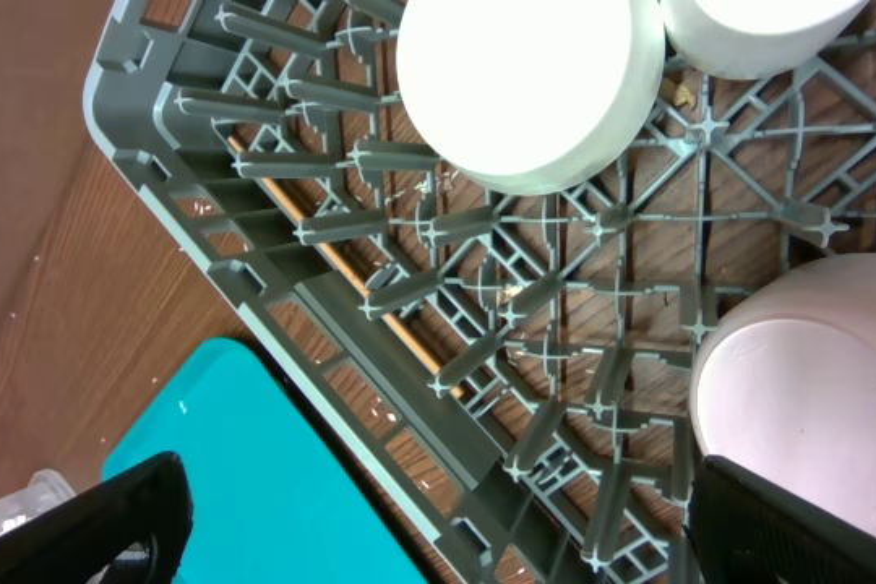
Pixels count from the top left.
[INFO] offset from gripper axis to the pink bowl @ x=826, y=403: right: 13.2cm and down: 3.7cm
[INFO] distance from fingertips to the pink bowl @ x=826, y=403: 15.6cm
